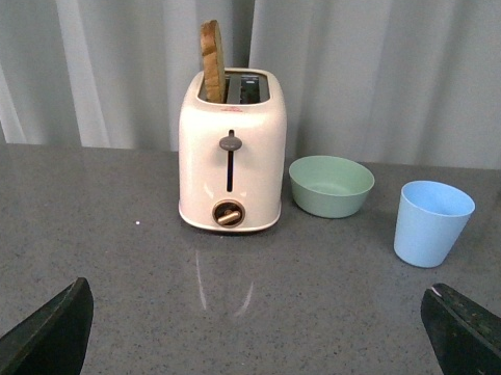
the cup at (423,238) horizontal side vs hand = Right.
the cup at (423,238) approach depth from the jaw tips = 31.0cm.
